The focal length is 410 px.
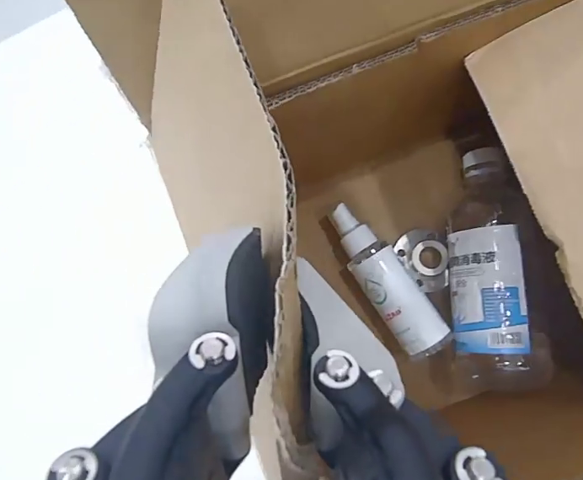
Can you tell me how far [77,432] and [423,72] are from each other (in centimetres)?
40.8

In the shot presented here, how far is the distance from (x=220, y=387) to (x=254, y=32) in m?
0.174

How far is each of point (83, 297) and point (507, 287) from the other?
14.28 inches

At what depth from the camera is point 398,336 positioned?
0.310m

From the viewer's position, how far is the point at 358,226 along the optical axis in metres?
0.334

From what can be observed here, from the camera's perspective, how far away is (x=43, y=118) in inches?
16.08

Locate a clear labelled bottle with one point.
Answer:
[489,288]

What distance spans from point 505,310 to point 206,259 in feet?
0.823

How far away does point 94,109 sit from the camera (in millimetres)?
406

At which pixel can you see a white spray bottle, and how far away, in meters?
(388,291), 0.311 meters

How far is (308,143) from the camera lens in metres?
0.292

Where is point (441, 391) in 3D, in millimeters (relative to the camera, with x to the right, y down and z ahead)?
(124, 124, 325)

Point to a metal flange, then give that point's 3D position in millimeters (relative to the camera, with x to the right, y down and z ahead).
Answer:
[427, 256], at (116, 14, 346)

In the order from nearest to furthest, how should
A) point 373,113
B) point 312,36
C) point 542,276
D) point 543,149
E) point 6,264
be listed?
point 312,36
point 543,149
point 373,113
point 542,276
point 6,264

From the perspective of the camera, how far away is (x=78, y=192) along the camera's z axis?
39.3 cm

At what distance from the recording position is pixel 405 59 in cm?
23.7

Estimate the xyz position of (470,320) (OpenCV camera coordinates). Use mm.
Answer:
(130, 58, 291)

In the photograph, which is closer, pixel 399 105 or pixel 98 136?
pixel 399 105

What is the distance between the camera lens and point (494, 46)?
24.9 cm

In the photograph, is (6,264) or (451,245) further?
(6,264)
